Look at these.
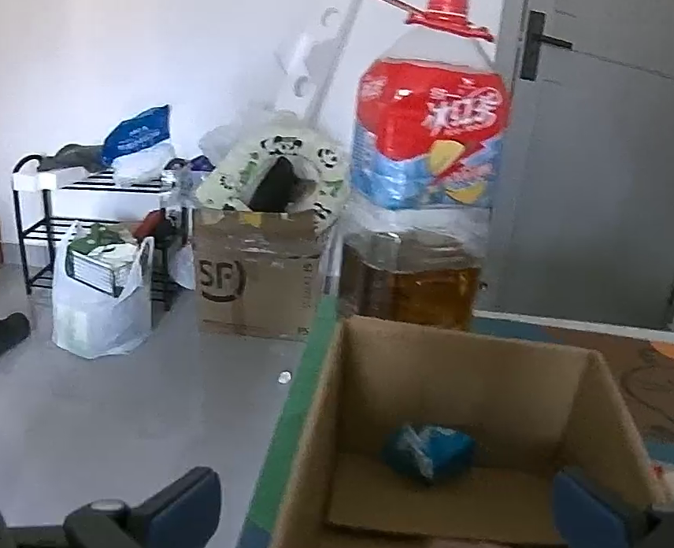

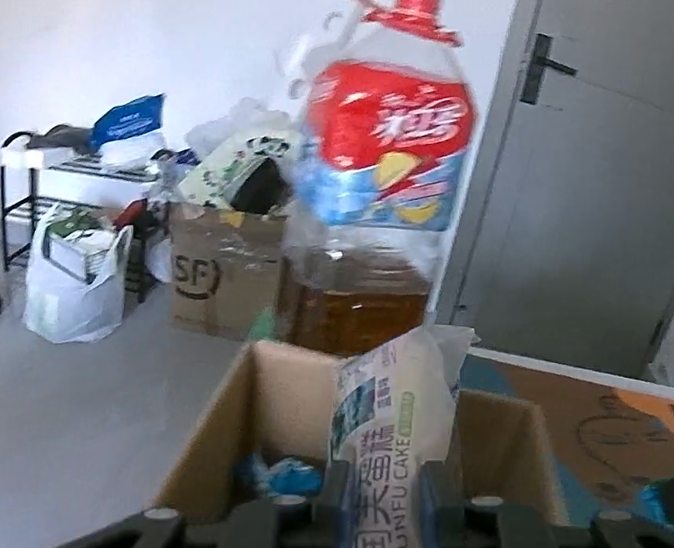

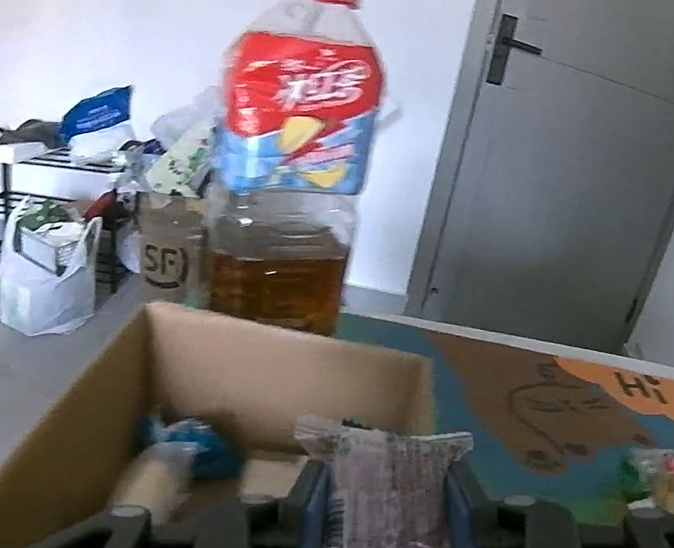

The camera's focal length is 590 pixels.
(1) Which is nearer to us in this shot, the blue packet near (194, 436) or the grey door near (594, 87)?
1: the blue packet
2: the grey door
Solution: 1
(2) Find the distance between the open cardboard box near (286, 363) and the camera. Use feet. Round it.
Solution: 1 ft.
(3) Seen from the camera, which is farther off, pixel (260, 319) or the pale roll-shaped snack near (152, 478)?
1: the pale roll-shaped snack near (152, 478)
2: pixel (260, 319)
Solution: 2
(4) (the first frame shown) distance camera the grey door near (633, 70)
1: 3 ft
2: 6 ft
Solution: 2
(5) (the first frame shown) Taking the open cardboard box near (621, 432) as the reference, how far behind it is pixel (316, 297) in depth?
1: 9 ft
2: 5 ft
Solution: 2
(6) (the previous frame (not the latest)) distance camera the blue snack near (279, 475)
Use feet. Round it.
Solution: 1 ft.
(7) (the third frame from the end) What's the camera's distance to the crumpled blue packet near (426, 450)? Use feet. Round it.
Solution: 1 ft.
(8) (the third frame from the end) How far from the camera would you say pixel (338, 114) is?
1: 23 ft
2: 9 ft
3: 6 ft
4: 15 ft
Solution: 3
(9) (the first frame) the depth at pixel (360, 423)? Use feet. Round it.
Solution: 1 ft.
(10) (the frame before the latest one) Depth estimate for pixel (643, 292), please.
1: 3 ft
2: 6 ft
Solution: 2
